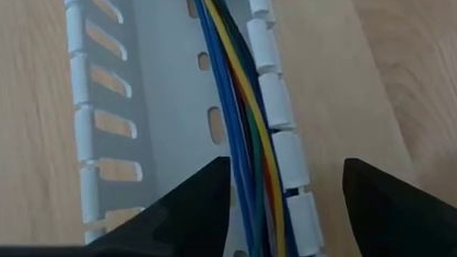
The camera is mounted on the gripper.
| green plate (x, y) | not in frame |
